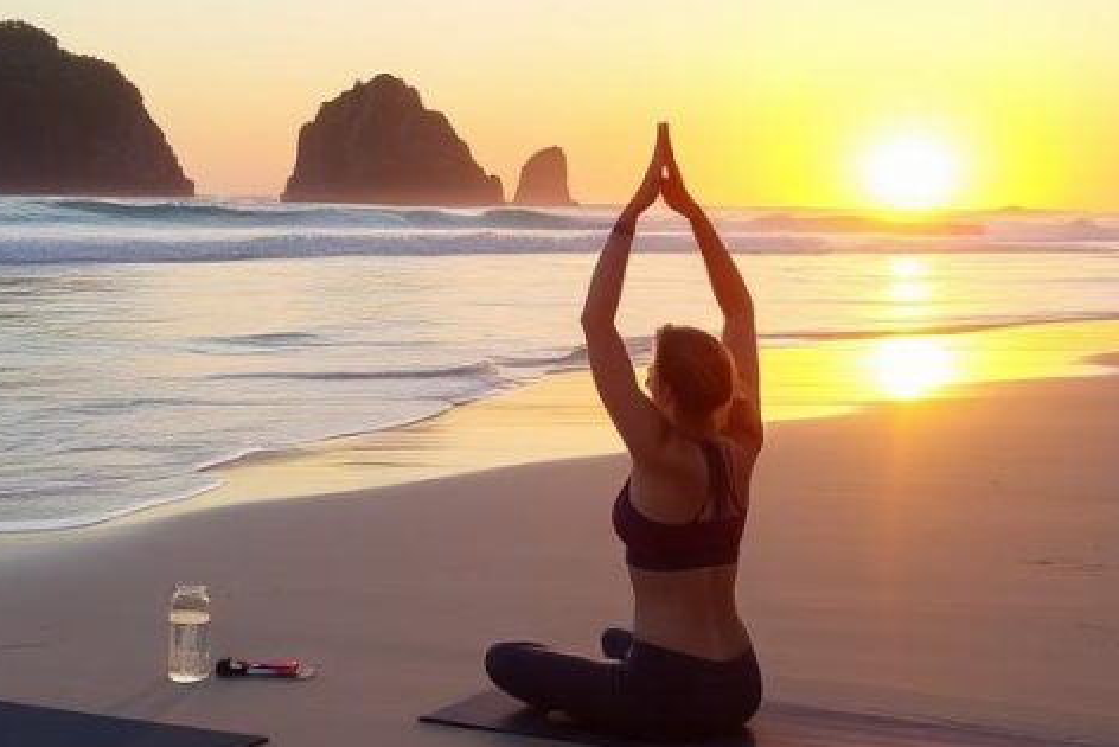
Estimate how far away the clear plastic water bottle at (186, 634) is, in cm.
692.2
